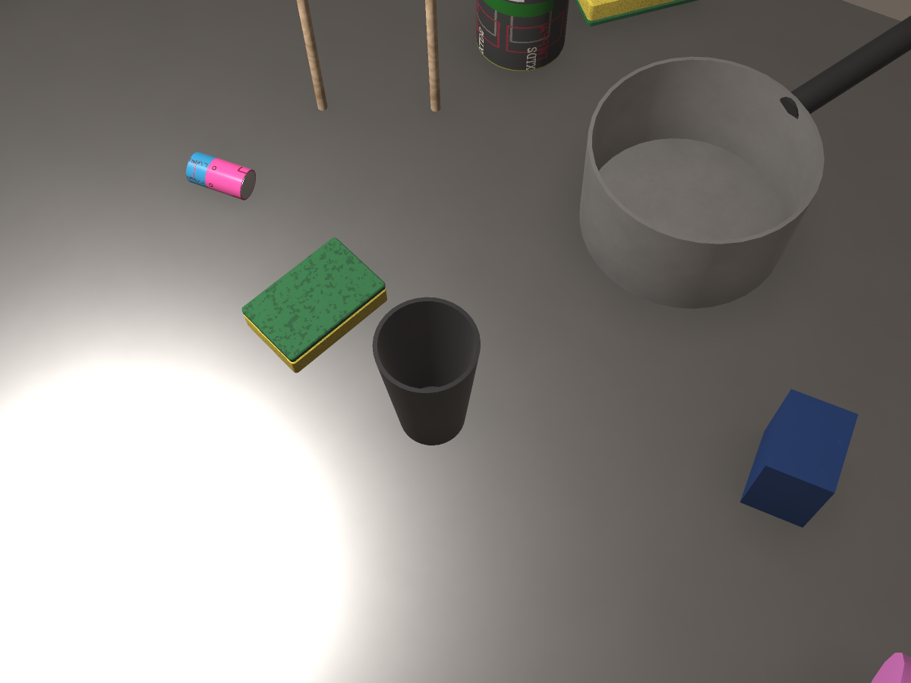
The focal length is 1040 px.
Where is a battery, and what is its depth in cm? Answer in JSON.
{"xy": [221, 175], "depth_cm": 83.7}
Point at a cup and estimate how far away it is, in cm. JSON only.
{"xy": [428, 360], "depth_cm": 74.0}
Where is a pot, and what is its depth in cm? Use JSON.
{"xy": [707, 171], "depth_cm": 85.7}
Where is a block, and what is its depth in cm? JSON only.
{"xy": [799, 458], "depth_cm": 66.8}
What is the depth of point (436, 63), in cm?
84.4
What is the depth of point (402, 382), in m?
0.74
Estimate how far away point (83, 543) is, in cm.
72.2
